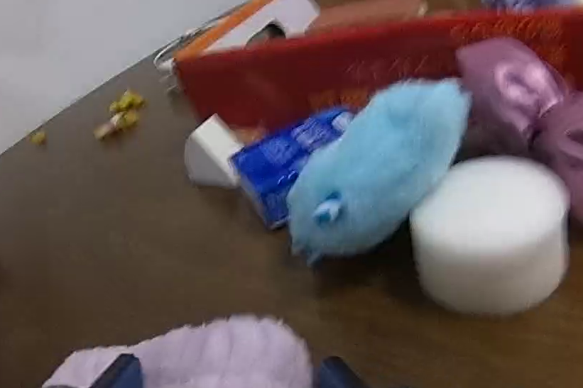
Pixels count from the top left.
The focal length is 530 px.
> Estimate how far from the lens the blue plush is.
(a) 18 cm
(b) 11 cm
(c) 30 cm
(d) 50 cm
(a)
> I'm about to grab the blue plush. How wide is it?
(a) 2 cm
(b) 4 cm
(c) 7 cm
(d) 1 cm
(b)
